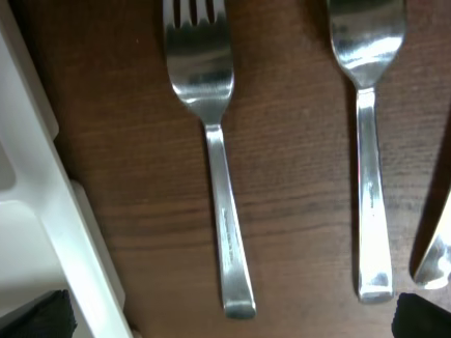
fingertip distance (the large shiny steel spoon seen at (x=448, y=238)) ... 12.9 cm
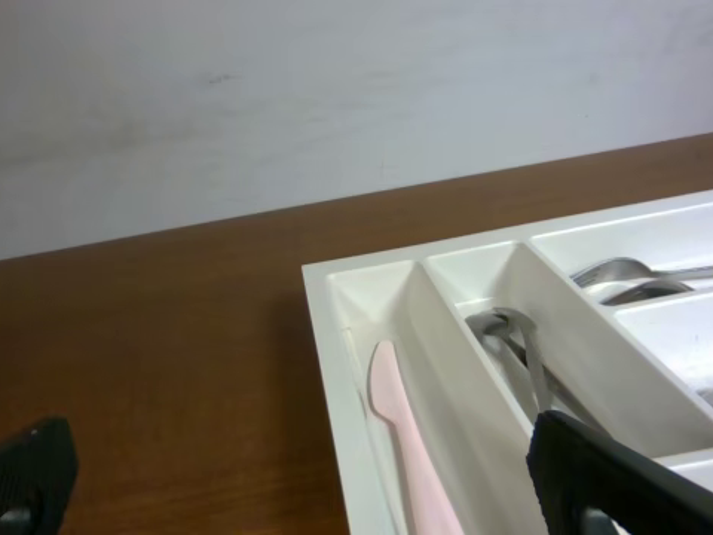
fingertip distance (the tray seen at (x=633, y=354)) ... 24.3 cm
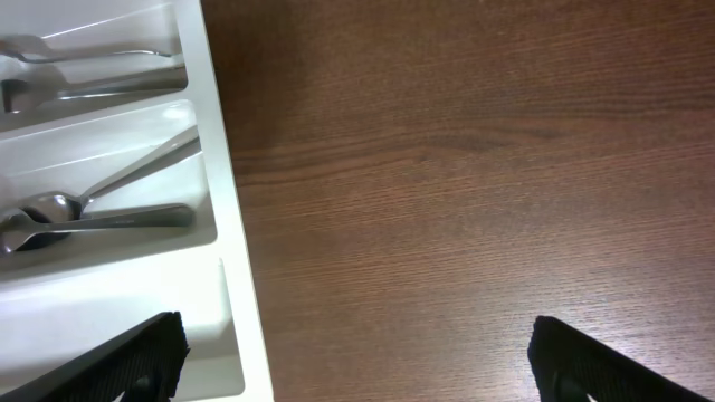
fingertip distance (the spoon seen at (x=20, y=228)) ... 34.2 cm
